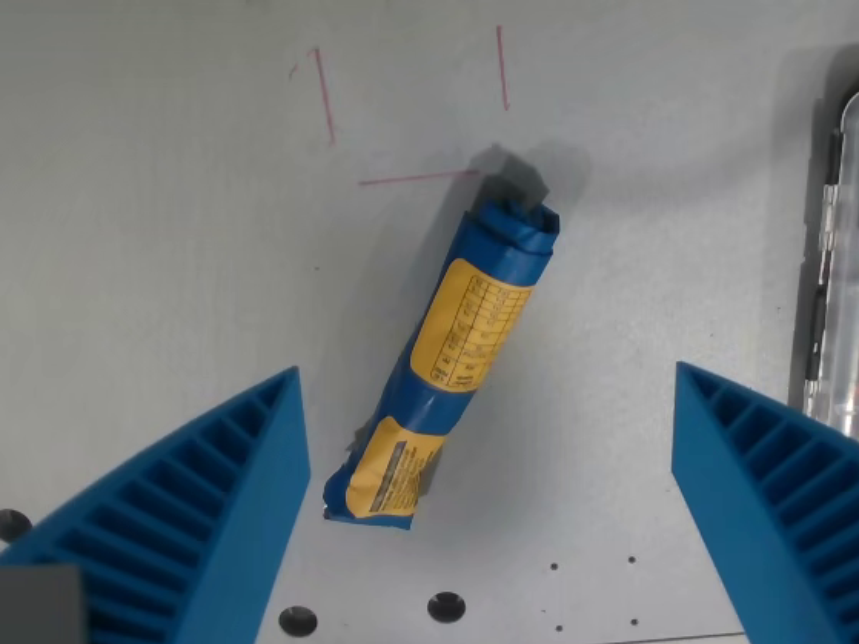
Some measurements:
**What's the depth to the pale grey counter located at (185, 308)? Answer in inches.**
14.6in

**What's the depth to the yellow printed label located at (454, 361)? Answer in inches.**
13.7in

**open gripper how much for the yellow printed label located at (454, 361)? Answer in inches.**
1.2in

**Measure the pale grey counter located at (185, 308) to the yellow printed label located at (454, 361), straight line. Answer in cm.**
11.3cm

